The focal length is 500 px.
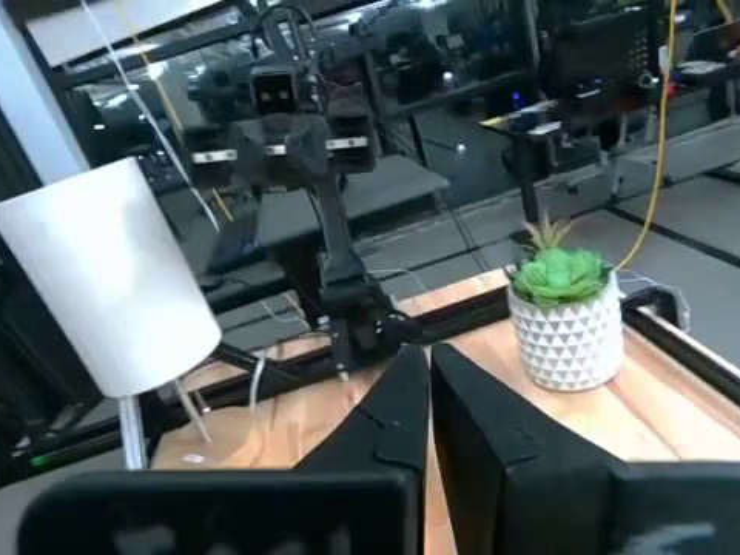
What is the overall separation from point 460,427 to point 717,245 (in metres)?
3.123

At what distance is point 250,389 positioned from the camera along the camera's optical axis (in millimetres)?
842

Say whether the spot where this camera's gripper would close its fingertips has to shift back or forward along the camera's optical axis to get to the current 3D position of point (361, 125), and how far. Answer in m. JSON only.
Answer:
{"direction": "forward", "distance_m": 0.425}

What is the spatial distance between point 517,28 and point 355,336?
149.15 inches

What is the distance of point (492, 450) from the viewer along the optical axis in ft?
0.204

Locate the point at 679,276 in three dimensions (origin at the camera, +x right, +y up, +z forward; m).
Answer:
(1.541, 0.004, 2.426)

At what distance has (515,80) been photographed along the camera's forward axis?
397.6cm

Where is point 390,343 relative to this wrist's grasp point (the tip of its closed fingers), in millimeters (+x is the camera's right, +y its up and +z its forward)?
(22, -90, 718)

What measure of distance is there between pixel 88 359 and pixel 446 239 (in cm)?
318.9

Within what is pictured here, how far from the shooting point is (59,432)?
895 mm

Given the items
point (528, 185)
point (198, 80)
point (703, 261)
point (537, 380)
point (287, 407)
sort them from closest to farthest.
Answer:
point (537, 380) → point (287, 407) → point (703, 261) → point (528, 185) → point (198, 80)

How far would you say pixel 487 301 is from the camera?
88.2 centimetres

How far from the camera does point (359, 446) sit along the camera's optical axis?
2.45 inches

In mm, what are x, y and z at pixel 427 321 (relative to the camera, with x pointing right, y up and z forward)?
(103, -78, 880)

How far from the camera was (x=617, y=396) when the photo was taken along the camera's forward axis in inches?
23.62

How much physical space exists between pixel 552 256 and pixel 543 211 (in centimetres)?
318.4

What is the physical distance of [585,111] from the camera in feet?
7.865

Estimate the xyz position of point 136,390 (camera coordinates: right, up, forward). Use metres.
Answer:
(-0.277, -0.135, 0.597)

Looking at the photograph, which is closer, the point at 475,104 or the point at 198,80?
the point at 198,80

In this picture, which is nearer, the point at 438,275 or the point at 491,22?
the point at 438,275

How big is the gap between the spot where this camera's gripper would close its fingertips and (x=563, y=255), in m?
0.553

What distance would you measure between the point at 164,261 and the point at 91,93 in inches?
134.52

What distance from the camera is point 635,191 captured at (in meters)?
3.529

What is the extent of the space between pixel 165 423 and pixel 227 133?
516 mm

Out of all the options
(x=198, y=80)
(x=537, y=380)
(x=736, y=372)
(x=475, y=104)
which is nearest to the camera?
(x=736, y=372)

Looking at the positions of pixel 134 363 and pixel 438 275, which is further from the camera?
pixel 438 275

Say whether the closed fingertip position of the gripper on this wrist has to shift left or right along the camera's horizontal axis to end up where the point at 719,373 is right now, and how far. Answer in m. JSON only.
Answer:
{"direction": "right", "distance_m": 0.394}
